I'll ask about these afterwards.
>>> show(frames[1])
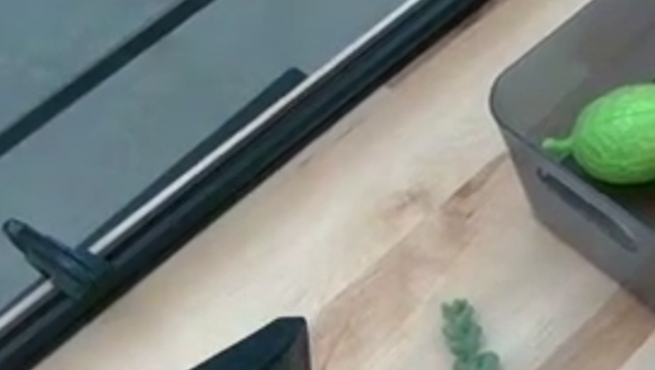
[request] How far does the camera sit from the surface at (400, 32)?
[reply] Approximately 49.2 cm.
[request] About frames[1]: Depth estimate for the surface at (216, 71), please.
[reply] Approximately 189.5 cm.
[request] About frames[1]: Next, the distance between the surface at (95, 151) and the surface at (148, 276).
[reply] Approximately 147.1 cm.
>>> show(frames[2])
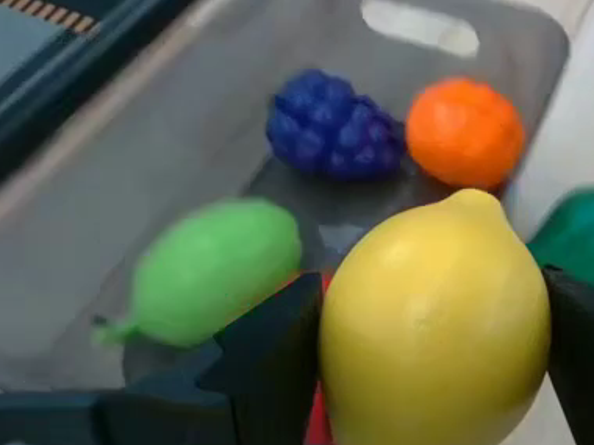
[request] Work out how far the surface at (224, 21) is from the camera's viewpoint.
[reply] Approximately 34.4 cm.
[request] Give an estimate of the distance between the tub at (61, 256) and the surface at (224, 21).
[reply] Approximately 18.1 cm.
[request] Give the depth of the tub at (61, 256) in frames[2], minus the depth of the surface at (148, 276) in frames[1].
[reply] -18.9 cm.
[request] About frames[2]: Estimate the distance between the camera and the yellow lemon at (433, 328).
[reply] Approximately 7.9 cm.
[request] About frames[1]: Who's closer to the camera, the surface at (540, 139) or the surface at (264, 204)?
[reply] The surface at (540, 139).
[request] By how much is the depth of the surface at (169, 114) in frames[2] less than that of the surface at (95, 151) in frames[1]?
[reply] 155.7 cm.
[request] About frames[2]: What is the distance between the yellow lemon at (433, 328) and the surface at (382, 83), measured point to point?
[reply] Approximately 23.0 cm.
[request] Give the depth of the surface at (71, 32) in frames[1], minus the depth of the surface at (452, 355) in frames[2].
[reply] 208.9 cm.
